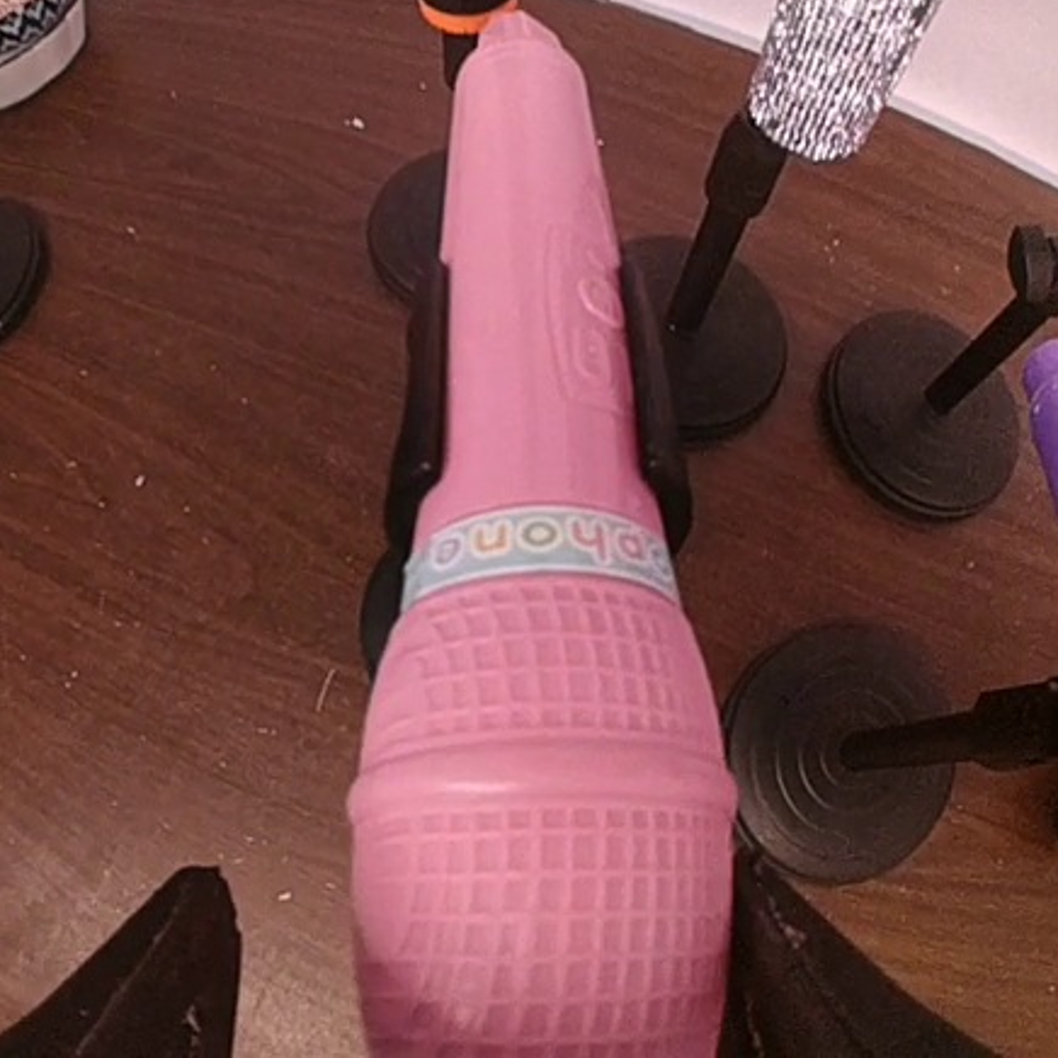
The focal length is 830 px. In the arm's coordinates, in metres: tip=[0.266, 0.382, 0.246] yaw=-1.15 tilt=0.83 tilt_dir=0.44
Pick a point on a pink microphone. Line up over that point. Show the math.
Pink microphone: at (539, 801)
Going straight down, the gripper lands at: (472, 911)
Error right in the image ≈ 0.007 m
Error up in the image ≈ 0.014 m
Image right, in the arm's axes = (cos(yaw), sin(yaw)) = (cos(-1.15), sin(-1.15)) = (0.408, -0.913)
Image up, in the arm's axes = (-sin(yaw), cos(yaw)) = (0.913, 0.408)
Move = error right × image right + error up × image up = 0.007 × (0.408, -0.913) + 0.014 × (0.913, 0.408) = (0.016, -0.001) m
Target = tip + move = (0.266, 0.382) + (0.016, -0.001) = (0.282, 0.381) m
Distance to move = √(0.016² + (-0.001)²) = 0.016 m
Already lined up (within 0.02 m)? 0.016 < 0.02, so yes
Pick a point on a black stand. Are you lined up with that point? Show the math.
Black stand: at (918, 401)
Going straight down, the gripper lands at: (472, 911)
Error right in the image ≈ 0.212 m
Error up in the image ≈ 0.183 m
Image right, in the arm's axes = (cos(yaw), sin(yaw)) = (cos(-1.15), sin(-1.15)) = (0.408, -0.913)
Image up, in the arm's axes = (-sin(yaw), cos(yaw)) = (0.913, 0.408)
Move = error right × image right + error up × image up = 0.212 × (0.408, -0.913) + 0.183 × (0.913, 0.408) = (0.254, -0.119) m
Target = tip + move = (0.266, 0.382) + (0.254, -0.119) = (0.520, 0.263) m
Distance to move = √(0.254² + (-0.119)²) = 0.280 m
Lined up (within 0.02 m)? 0.280 ≥ 0.02, so no
